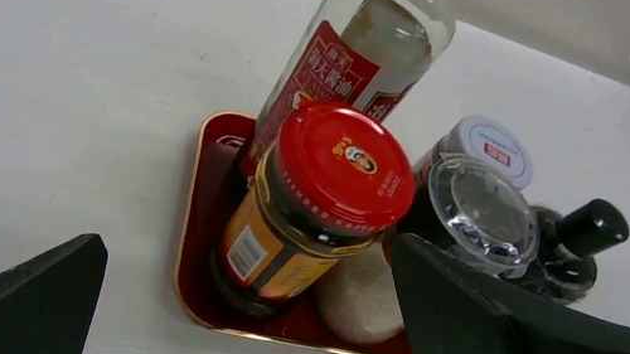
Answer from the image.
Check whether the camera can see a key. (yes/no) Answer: no
